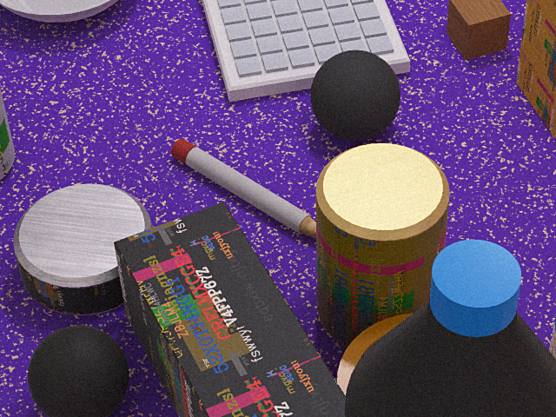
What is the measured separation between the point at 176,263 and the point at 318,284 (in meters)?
0.089

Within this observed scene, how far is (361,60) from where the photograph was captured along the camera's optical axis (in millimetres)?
931

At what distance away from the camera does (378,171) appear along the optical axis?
2.601ft

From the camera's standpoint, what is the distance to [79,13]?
1024mm

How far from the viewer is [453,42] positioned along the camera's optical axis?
1.031 meters

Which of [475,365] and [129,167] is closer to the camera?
[475,365]

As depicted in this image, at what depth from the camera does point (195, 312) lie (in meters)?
0.780

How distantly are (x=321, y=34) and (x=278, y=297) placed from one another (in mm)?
290

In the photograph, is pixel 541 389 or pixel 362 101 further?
pixel 362 101

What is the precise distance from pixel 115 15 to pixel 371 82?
23.8 cm

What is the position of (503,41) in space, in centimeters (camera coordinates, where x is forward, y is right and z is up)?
(101.8, 16.1, 12.0)

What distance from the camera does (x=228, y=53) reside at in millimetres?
1009

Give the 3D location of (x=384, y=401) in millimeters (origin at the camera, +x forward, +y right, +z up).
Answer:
(515, 38, -70)

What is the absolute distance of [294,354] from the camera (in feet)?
2.489

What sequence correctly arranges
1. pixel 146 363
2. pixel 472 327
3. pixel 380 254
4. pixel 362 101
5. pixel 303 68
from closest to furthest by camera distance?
1. pixel 472 327
2. pixel 380 254
3. pixel 146 363
4. pixel 362 101
5. pixel 303 68

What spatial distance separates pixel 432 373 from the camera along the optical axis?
49.6 centimetres

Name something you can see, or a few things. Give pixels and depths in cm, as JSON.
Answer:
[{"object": "cube", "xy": [478, 26], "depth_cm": 99.8}]

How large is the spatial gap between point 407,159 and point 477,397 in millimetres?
319
